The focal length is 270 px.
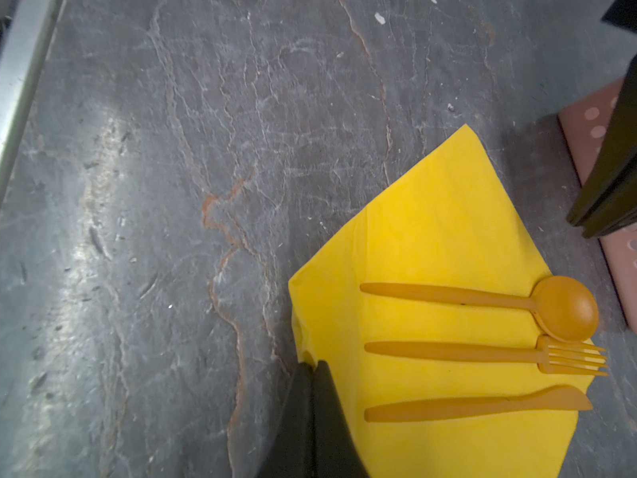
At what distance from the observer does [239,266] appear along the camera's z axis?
0.387 feet

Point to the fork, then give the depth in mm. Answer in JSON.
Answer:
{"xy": [453, 351], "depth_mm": 155}

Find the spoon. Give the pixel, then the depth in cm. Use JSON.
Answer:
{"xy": [565, 307], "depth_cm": 17.9}

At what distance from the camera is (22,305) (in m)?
0.089

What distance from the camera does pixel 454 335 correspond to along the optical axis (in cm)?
15.6

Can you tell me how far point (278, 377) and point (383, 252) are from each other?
0.078 m

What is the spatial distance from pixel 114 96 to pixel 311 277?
0.362 ft

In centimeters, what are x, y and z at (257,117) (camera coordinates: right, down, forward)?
(-3.0, -5.6, 12.9)

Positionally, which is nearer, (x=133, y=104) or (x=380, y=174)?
(x=133, y=104)

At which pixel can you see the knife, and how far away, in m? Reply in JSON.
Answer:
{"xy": [475, 407], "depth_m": 0.155}

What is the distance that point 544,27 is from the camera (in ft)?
0.828

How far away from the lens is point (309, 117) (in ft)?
0.462

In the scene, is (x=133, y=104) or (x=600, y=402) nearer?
(x=133, y=104)

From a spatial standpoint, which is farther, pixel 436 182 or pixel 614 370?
pixel 614 370

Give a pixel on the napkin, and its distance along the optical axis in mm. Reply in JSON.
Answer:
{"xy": [433, 232], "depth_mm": 161}

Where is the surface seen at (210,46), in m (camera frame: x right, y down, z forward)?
(-0.052, -0.087, 0.124)

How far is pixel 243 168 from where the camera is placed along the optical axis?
124 millimetres

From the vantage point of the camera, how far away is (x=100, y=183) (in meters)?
0.101

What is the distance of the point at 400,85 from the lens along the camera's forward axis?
170mm

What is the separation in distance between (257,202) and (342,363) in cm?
8.1

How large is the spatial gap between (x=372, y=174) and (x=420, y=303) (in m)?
0.072
